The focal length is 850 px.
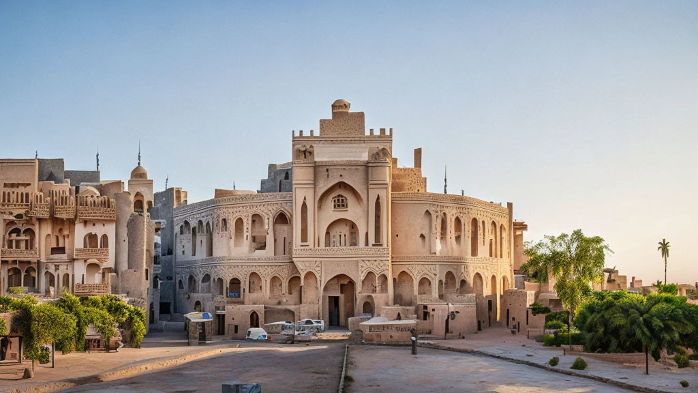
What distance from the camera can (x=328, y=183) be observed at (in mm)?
65312

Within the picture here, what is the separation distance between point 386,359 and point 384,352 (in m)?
3.48

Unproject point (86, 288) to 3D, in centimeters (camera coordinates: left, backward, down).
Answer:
(1755, -5700, 617)

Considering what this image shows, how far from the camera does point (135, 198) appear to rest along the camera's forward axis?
7356 cm

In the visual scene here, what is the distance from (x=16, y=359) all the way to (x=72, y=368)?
324 centimetres

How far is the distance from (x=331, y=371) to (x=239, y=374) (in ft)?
15.1

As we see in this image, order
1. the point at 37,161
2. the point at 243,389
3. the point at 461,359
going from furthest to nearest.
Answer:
the point at 37,161 > the point at 461,359 > the point at 243,389

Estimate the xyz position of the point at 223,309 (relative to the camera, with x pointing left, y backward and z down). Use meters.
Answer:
(9.38, -63.62, 8.41)

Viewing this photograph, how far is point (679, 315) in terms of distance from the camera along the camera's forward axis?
4275 cm

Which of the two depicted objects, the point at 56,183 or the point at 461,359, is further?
the point at 56,183

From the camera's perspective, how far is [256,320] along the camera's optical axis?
62.7 metres

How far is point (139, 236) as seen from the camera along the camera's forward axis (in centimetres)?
6203

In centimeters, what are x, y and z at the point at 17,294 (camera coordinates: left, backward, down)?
(2020, -5200, 596)

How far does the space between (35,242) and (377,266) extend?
2452 cm

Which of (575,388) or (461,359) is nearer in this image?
(575,388)

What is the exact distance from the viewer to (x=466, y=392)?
121 feet

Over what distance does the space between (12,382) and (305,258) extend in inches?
1157

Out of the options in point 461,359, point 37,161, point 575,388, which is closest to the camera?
point 575,388

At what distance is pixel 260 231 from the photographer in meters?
69.2

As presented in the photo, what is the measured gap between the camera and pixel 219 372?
43062 mm

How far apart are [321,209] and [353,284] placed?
20.9ft

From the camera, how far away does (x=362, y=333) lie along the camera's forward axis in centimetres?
5650

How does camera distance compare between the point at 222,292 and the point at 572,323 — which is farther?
the point at 222,292
